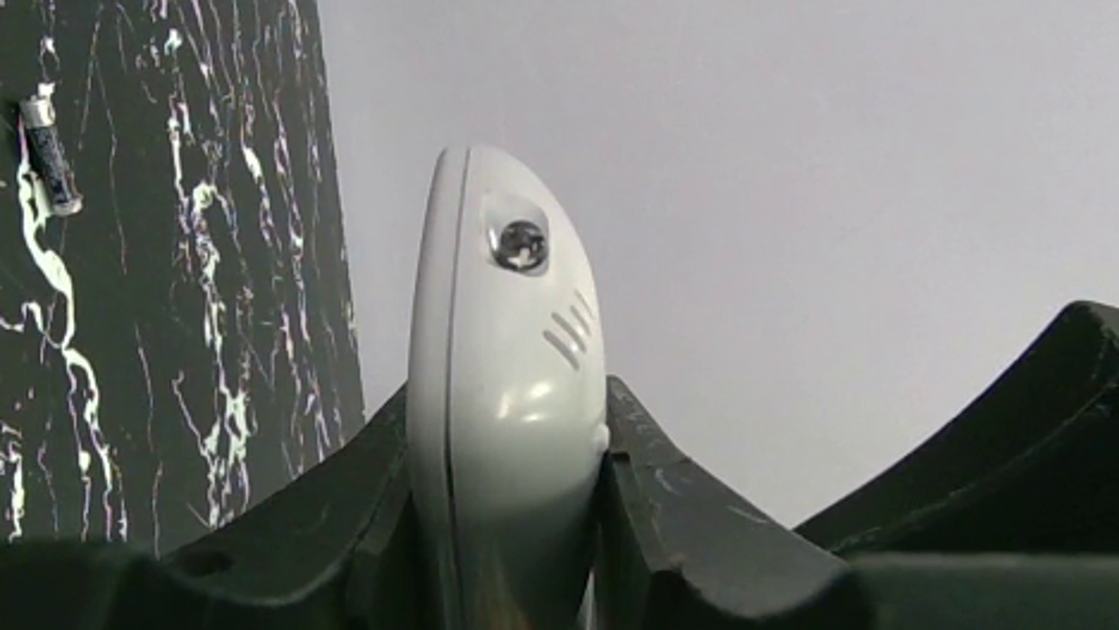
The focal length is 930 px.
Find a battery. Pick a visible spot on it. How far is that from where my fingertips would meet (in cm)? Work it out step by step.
Where the fingertips would meet: pixel (514, 394), depth ≈ 14.9 cm
Battery: pixel (36, 110), depth ≈ 32.4 cm
Forward = object depth − fingertip depth = 32.4 − 14.9 = 17.5 cm
Right of the fingertips ≈ -17.0 cm
Down from the fingertips ≈ -7.6 cm
Straight-line distance = √(forward² + right² + down²) = √(17.5² + (-17.0)² + (-7.6)²) = 25.6 cm
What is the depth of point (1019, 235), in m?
0.75
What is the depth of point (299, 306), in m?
0.61
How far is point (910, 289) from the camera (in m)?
0.76
